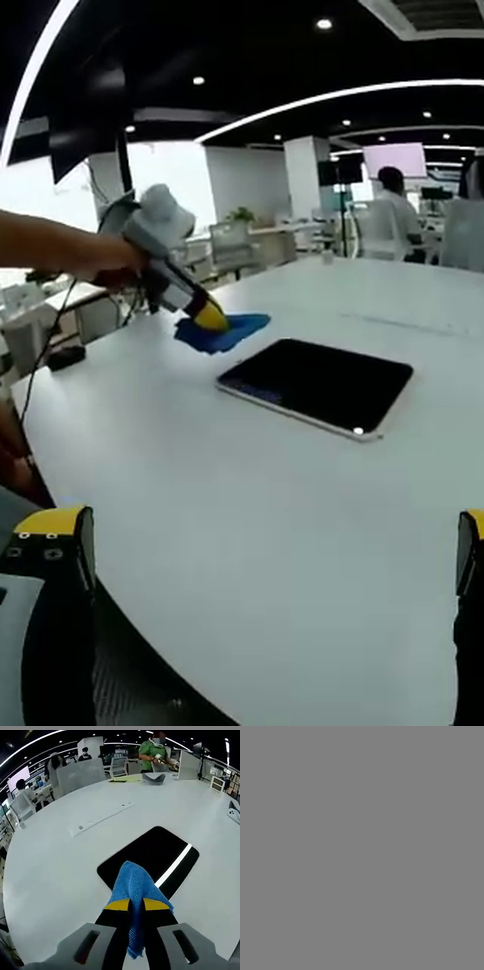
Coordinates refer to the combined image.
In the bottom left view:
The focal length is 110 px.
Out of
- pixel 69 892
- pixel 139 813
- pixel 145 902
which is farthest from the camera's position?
pixel 139 813

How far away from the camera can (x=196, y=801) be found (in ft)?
1.469

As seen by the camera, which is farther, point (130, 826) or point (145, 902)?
point (130, 826)

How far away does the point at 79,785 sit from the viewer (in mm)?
789

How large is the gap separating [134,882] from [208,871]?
8.48 inches

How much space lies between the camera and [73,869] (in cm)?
24.7

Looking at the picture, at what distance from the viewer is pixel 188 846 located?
9.63 inches

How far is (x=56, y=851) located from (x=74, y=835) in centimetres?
8.0

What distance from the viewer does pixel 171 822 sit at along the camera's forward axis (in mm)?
323

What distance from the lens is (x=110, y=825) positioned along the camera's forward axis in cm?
34.0

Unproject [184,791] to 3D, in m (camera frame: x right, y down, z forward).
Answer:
(0.431, -0.418, 0.551)

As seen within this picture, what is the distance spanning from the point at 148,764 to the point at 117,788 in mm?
1035

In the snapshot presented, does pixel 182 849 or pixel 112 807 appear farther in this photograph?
pixel 112 807

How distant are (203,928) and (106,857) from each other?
0.279 meters

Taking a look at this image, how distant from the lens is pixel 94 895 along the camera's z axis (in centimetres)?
20.1

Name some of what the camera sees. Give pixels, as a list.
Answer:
- breakable mirror [152, 857]

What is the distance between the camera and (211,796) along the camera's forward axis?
53.9cm

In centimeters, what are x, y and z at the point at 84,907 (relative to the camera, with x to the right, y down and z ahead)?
(-7.6, 11.5, 18.5)
